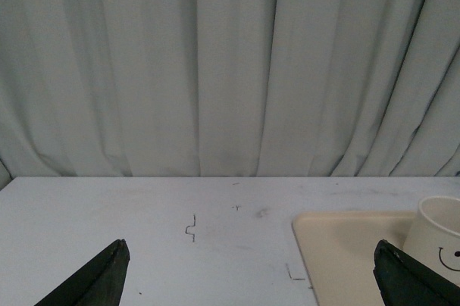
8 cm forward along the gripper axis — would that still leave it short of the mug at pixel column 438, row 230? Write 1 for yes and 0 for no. 1
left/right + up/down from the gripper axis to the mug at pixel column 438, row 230 right: 10.0 in, then down: 6.4 in
